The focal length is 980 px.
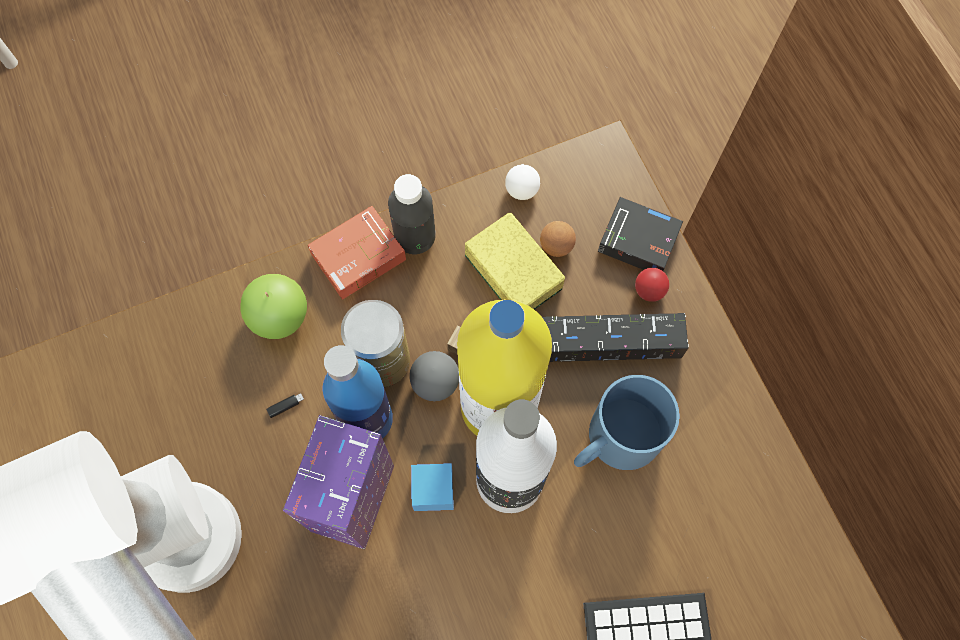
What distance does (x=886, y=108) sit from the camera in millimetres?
1091

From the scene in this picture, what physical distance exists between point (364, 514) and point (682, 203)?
121.4 centimetres

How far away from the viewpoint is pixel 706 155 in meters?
2.03

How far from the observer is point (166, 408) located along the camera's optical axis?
1.12 m

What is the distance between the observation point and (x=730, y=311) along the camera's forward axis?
175.0 centimetres

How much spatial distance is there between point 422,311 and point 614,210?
0.26 meters

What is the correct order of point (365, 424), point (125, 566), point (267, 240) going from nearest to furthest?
1. point (125, 566)
2. point (365, 424)
3. point (267, 240)

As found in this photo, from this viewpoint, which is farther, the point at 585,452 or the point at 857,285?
the point at 857,285

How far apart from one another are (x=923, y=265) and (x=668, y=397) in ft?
1.20

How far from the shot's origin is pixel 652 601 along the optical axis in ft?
3.41

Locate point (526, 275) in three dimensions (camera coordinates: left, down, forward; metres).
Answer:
(-0.054, -0.052, 1.138)

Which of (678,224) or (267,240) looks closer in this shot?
(678,224)

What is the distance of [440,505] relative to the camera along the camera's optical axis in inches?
41.38

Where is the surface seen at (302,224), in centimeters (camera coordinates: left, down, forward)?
(35.9, -19.3, 197.4)

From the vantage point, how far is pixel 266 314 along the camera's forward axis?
1091 millimetres

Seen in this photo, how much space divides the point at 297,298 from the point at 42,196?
3.752ft

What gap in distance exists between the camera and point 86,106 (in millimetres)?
2061
